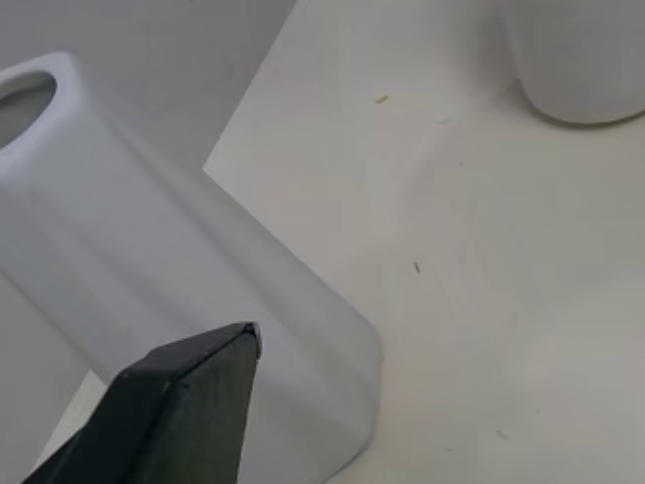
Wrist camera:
**Judging from the image, how far is the spot at 320,39 from the spot at 571,4?
[A] 88mm
[B] 41mm
[C] 412mm
[D] 190mm**
[D] 190mm

**What's the length of the vector from the spot at 196,370 to the spot at 381,462?
[A] 179mm
[B] 121mm**
[A] 179mm

**How far is the spot at 196,370 from where the picture was taken?
[A] 46mm
[B] 85mm**
[B] 85mm

**Taking 100mm as the threshold, is the spot at 381,462 beyond it from the camera?
[A] Yes
[B] No**
[A] Yes

**What is the distance between the camera and the spot at 515,173?
[A] 107mm
[B] 215mm
[C] 306mm
[D] 152mm**
[C] 306mm

**What's the z-distance of the spot at 320,39 from the camera?
[A] 429mm
[B] 789mm
[C] 126mm
[D] 233mm**
[A] 429mm

**Work out how far the spot at 628,398 is from the camera's viewpoint.
[A] 353mm
[B] 144mm
[C] 225mm
[D] 554mm**
[C] 225mm

